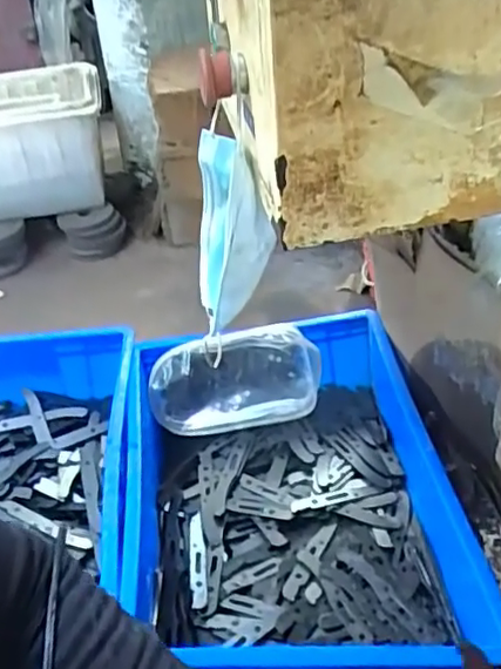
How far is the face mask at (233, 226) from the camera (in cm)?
55.5
